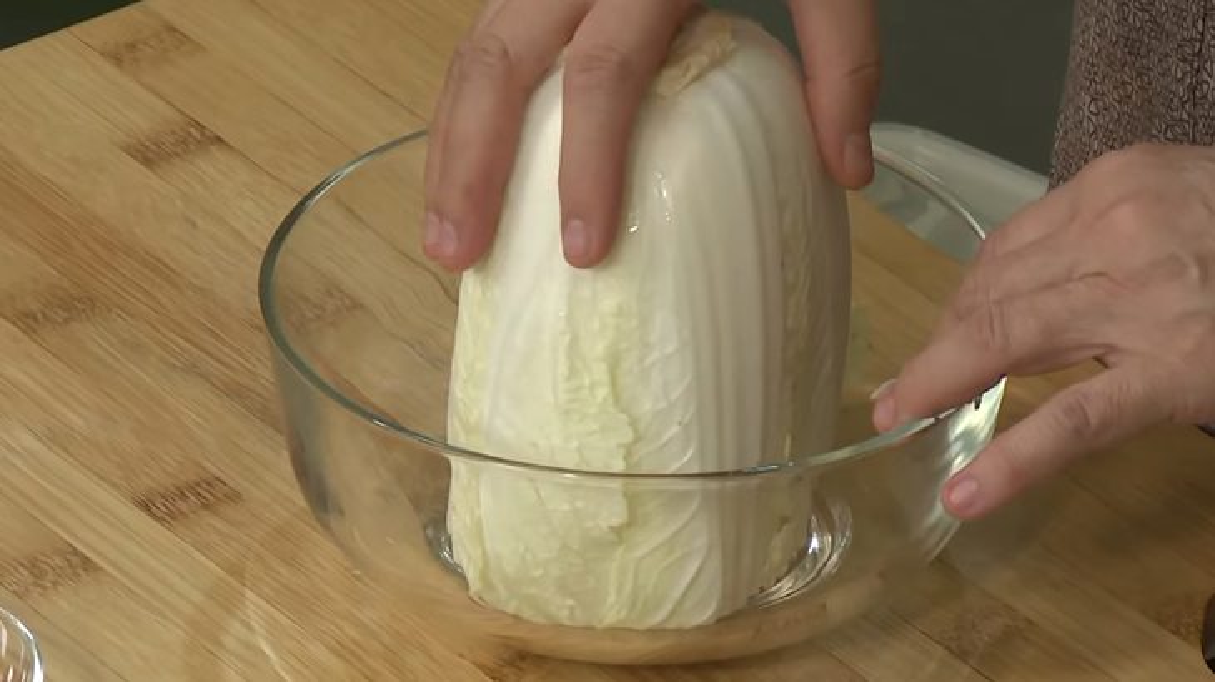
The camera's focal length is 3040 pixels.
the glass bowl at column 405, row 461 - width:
0.209 m
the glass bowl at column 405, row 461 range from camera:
0.885 m
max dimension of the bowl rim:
0.220 m
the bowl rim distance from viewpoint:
0.851 m
